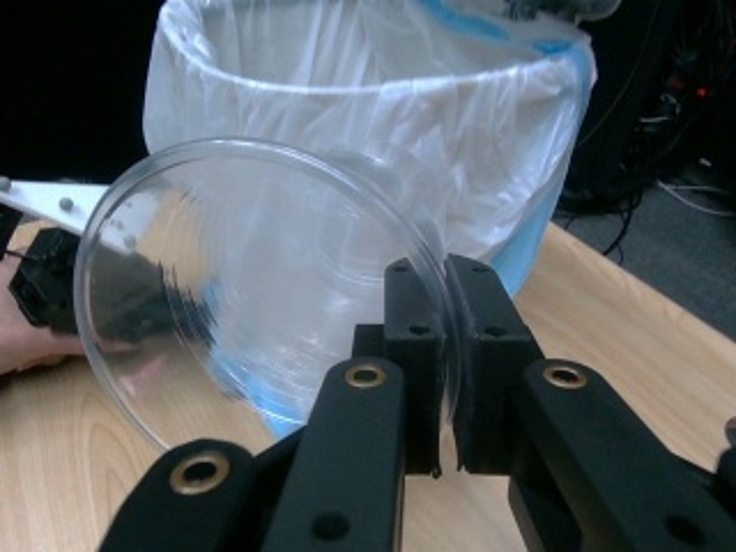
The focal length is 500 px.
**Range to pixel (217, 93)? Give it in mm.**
about 200 mm

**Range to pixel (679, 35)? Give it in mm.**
about 1551 mm

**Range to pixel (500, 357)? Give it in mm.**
about 77 mm

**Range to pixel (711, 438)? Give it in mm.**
about 355 mm

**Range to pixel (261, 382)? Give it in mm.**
about 173 mm

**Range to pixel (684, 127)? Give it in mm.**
about 1682 mm

